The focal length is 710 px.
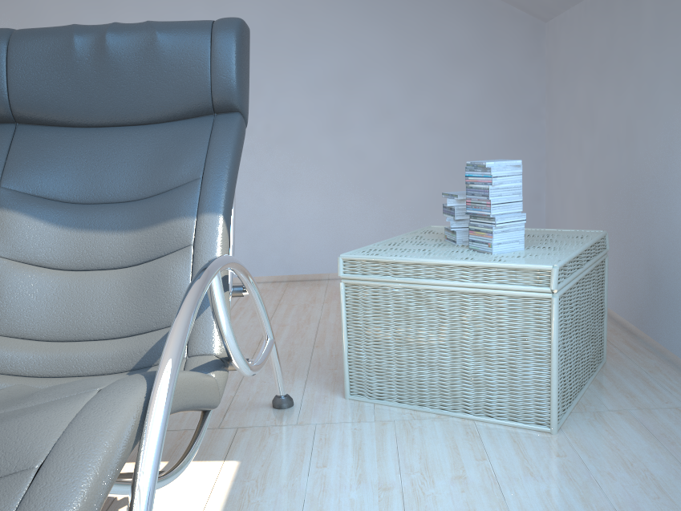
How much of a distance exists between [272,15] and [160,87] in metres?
2.47

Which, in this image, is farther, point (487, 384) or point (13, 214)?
point (487, 384)

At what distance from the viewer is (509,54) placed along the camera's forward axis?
4.28 metres

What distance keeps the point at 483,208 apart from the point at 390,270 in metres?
0.36

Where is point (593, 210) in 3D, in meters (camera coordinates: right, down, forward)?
(1.26, -0.22, 3.49)

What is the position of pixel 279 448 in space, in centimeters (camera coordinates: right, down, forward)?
(-18, 57, 210)

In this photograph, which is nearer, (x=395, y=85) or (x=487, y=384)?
(x=487, y=384)

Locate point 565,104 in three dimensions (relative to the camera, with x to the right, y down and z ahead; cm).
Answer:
(124, -83, 390)

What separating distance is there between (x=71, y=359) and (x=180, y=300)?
0.28m

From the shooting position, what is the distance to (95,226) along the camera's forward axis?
6.13ft

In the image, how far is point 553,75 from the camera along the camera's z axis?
4.13 m

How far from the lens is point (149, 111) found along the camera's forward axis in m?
2.02

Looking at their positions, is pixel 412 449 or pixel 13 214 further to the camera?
pixel 412 449

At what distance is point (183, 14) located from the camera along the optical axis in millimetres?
4301

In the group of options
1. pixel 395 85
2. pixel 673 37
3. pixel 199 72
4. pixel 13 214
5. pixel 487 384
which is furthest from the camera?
pixel 395 85

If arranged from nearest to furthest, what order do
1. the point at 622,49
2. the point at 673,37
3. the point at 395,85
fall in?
the point at 673,37
the point at 622,49
the point at 395,85

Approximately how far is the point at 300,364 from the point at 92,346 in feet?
4.14

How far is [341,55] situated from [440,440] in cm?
284

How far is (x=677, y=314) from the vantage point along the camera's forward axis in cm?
258

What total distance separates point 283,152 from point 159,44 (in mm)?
2414

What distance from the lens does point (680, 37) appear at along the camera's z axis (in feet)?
8.10

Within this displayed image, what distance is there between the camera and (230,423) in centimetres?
232

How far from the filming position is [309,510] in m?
1.74
